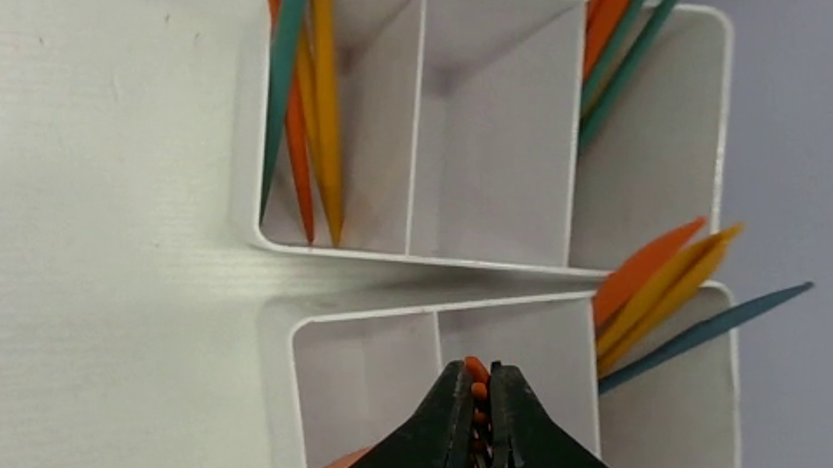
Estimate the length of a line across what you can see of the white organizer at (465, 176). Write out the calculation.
True size ≈ 19.3 cm
Edge pixels: (237, 110), (723, 148)
Size in pixels = √((723 − 237)² + (148 − 110)²) = 487 px
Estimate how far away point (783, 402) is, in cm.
36.8
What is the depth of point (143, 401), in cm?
28.0
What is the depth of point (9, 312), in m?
0.256
